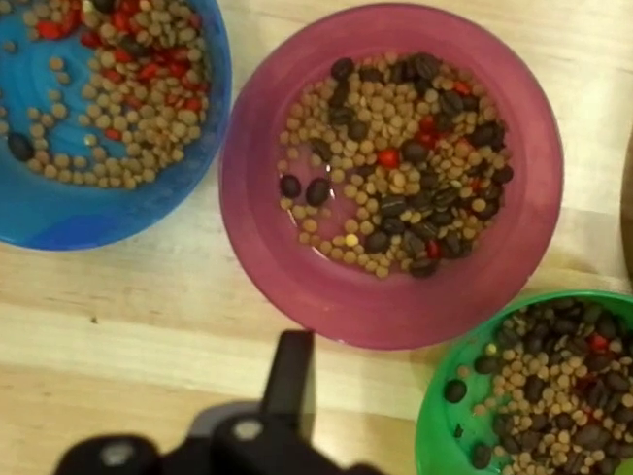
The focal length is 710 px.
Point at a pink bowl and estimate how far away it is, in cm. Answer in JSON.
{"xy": [400, 312], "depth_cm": 28.3}
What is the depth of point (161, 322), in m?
0.30
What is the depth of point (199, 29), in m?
0.26
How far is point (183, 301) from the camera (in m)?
0.30
